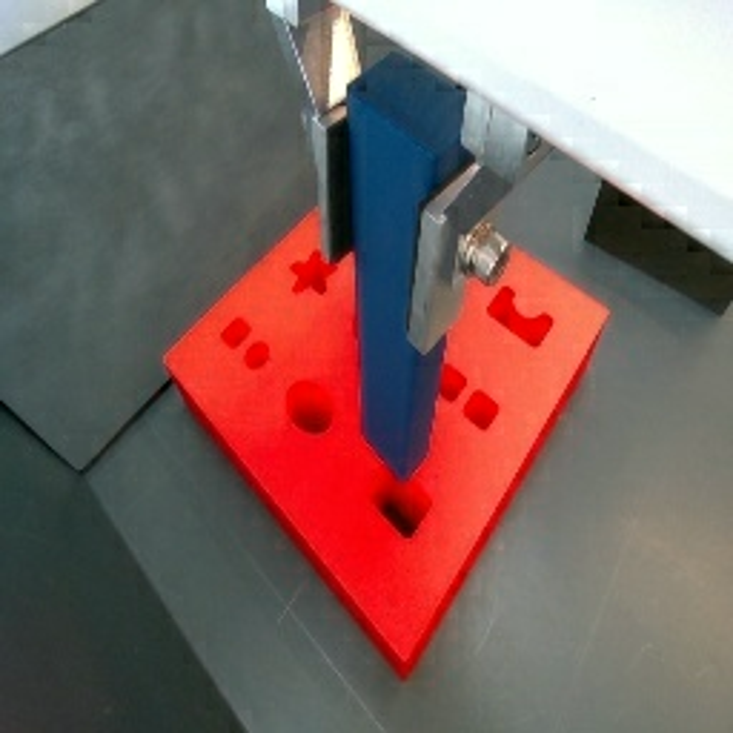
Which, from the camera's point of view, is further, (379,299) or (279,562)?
(279,562)

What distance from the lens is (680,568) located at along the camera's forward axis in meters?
0.28

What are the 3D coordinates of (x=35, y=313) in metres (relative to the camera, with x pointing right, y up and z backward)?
(-0.237, 0.031, -0.327)

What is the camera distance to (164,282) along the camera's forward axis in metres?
0.37

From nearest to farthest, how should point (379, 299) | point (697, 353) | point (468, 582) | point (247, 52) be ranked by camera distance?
point (379, 299) → point (468, 582) → point (697, 353) → point (247, 52)

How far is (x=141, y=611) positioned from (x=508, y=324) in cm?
28.9

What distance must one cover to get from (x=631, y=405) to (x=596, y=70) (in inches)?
12.77

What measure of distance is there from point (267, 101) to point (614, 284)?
13.31 inches

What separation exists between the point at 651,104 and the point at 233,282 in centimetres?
37.6

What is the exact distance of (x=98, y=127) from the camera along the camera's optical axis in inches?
13.69

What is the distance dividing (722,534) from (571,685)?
13.1cm

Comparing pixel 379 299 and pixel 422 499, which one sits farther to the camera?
pixel 422 499

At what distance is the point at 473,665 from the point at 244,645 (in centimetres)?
14.1

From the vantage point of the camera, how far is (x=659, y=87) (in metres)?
0.06

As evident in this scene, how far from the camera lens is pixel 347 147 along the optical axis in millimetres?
138

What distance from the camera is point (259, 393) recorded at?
12.06 inches

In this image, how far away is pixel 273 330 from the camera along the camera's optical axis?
1.084ft

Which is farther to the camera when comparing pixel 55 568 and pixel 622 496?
pixel 622 496

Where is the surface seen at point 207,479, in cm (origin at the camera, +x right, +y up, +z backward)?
(-11.3, -6.2, -33.6)

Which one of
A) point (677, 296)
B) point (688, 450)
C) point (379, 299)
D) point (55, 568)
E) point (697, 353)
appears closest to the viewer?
point (379, 299)

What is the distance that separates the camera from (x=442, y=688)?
0.861 feet

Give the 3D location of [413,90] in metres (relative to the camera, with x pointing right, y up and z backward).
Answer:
(0.016, 0.058, -0.124)

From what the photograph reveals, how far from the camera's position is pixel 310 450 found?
0.930ft
